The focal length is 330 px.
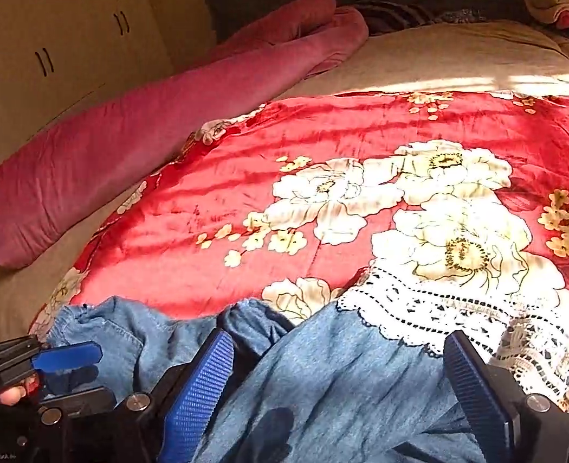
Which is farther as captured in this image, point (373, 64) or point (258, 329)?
point (373, 64)

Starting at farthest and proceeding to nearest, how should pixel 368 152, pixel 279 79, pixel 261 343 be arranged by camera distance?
pixel 279 79 > pixel 368 152 > pixel 261 343

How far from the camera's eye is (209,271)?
0.361 meters

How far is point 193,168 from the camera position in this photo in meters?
0.601

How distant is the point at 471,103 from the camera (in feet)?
1.555

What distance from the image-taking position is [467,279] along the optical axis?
0.237 meters

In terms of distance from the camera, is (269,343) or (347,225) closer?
(269,343)

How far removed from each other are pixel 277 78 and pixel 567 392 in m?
0.912

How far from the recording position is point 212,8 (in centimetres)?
206.7

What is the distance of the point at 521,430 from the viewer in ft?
0.185

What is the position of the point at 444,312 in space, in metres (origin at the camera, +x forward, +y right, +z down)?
(0.212, 0.112, 0.057)

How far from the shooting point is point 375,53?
3.270 feet

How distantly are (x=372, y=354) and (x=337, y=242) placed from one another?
0.474 ft

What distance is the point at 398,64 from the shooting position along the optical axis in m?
0.817

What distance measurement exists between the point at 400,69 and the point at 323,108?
0.349 metres

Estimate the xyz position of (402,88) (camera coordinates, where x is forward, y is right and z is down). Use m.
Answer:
(0.649, 0.247, -0.318)

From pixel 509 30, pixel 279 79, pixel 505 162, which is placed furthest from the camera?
pixel 509 30

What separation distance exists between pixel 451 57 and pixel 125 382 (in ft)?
3.416

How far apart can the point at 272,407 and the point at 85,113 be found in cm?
79.9

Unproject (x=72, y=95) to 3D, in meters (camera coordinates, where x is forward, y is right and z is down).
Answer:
(1.980, -1.633, -1.013)

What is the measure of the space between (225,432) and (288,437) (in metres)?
0.043

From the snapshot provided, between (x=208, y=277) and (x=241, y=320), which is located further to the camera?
(x=208, y=277)

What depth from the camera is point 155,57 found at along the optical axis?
8.394ft
